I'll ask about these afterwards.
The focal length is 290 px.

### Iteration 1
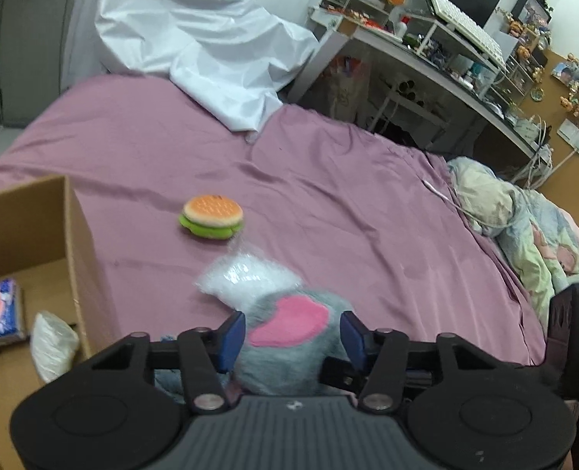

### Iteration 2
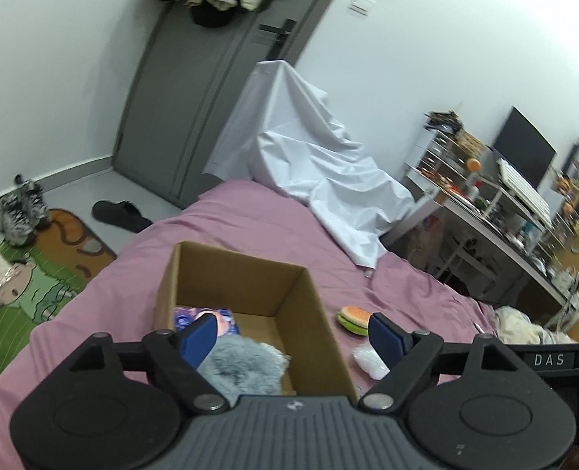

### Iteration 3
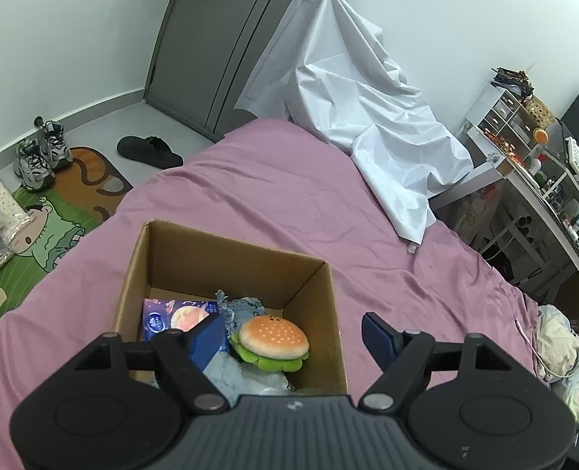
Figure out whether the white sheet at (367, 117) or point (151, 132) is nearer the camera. white sheet at (367, 117)
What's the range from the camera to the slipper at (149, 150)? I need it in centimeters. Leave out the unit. 98.3
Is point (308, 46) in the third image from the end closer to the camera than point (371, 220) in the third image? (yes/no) no
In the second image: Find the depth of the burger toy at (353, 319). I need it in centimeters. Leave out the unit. 40.8
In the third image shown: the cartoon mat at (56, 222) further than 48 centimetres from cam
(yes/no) yes
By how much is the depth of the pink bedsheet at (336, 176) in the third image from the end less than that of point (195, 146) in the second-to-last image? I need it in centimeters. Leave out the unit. 86.4
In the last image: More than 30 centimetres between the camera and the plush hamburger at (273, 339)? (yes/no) no
